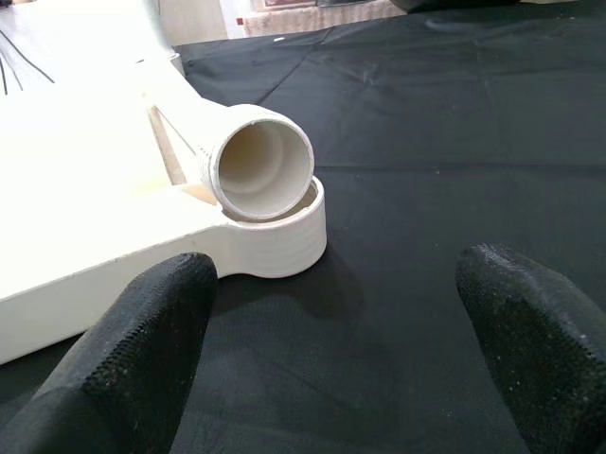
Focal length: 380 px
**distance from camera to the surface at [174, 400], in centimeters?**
7.5cm.

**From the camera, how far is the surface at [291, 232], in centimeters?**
19.6cm.

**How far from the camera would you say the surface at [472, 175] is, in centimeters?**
26.9cm.

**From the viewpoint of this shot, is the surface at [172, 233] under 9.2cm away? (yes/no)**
No.

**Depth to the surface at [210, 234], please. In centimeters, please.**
19.2cm.

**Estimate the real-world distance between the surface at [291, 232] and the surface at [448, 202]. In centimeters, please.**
11.4cm.

